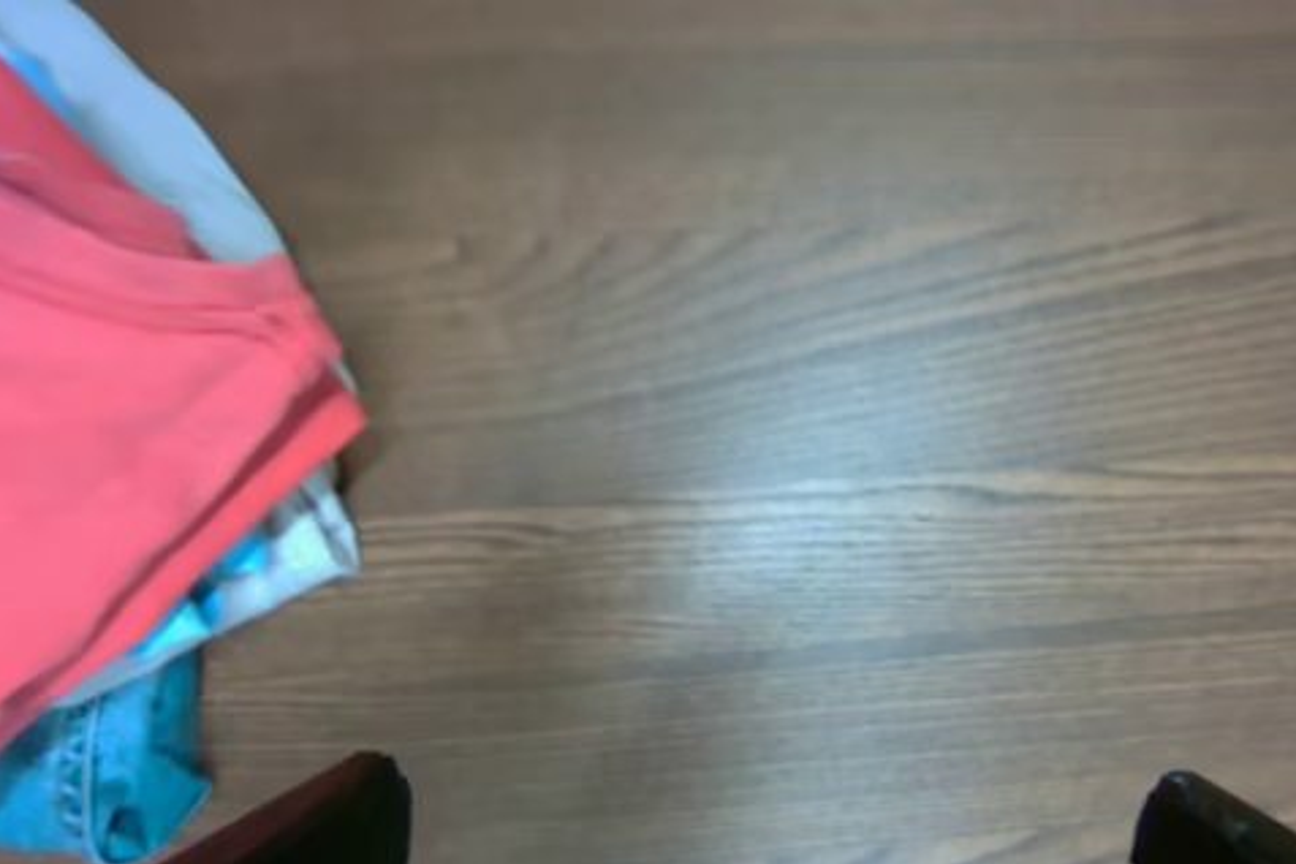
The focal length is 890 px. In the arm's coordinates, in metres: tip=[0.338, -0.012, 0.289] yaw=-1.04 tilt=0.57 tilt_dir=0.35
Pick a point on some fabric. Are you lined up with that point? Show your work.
Fabric: at (99, 107)
Going straight down, the gripper lands at: (700, 634)
Gap right in the picture ≈ -0.230 m
Gap up in the picture ≈ 0.199 m
Picture right, in the arm's axes = (cos(yaw), sin(yaw)) = (cos(-1.04), sin(-1.04)) = (0.506, -0.862)
Picture up, in the arm's axes = (-sin(yaw), cos(yaw)) = (0.862, 0.506)
Move = gap right * picture right + gap up * picture up = -0.230 * (0.506, -0.862) + 0.199 * (0.862, 0.506) = (0.055, 0.299) m
Target = tip + move = (0.338, -0.012) + (0.055, 0.299) = (0.393, 0.287) m
Distance to move = sqrt(0.055^2 + 0.299^2) = 0.304 m
Lined up (within 0.02 m)? 0.304 >= 0.02, so no
